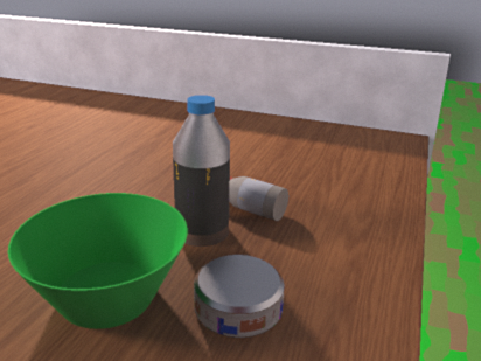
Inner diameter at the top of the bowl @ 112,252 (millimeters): 158 mm
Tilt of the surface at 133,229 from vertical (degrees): 26°
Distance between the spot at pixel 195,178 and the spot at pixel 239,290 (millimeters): 140 mm
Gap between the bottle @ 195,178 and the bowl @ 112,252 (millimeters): 36 mm
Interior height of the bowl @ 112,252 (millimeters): 66 mm
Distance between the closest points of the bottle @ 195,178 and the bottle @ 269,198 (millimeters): 25 mm
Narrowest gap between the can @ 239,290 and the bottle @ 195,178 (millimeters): 67 mm
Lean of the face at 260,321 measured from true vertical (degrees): 0°
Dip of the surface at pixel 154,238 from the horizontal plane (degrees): 64°
